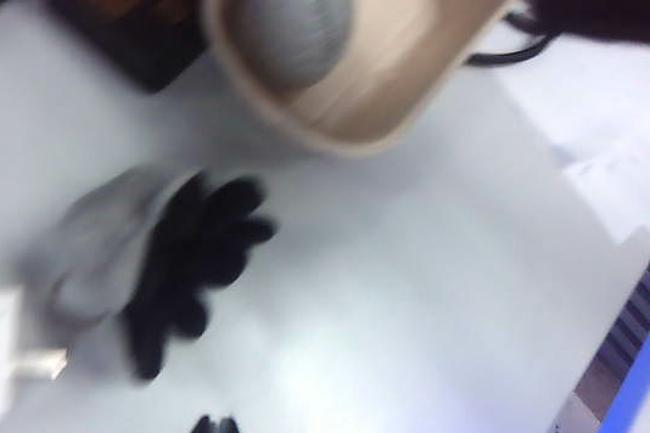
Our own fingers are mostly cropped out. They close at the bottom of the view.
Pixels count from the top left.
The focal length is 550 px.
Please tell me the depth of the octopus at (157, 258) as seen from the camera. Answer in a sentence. The camera sees the octopus at (157, 258) at a depth of 18.7 cm.
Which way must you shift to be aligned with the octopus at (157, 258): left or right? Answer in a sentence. The octopus at (157, 258) is positioned to the gripper's left.
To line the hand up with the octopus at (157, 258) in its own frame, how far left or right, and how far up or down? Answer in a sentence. To line the gripper up with the octopus at (157, 258) in its own frame, it should move 3.0 cm to the left and 2.7 cm down.
